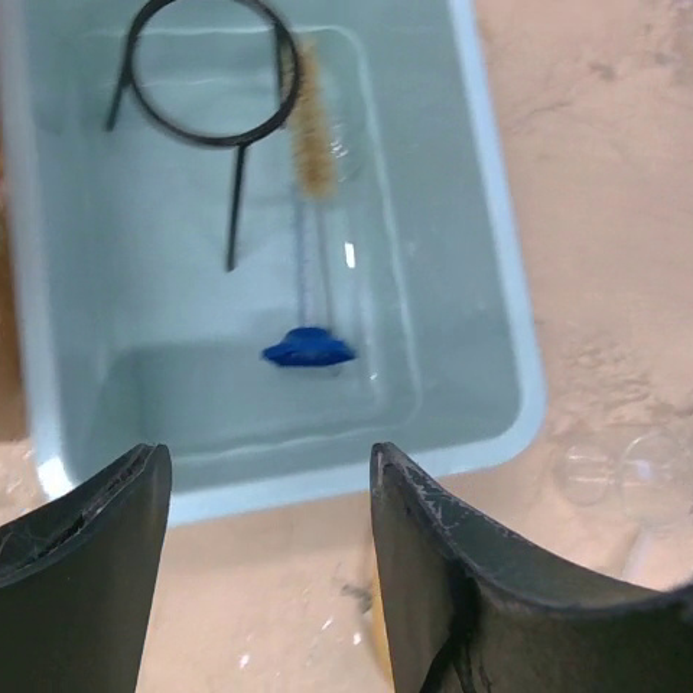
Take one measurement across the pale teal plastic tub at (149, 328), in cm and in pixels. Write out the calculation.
True size ≈ 21.3 cm
Edge pixels: (15, 268), (512, 222)
Apparent size = √((512 - 15)² + (268 - 222)²) = 499 px
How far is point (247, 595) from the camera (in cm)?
38.0
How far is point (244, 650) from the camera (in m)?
0.38
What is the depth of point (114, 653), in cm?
10.2
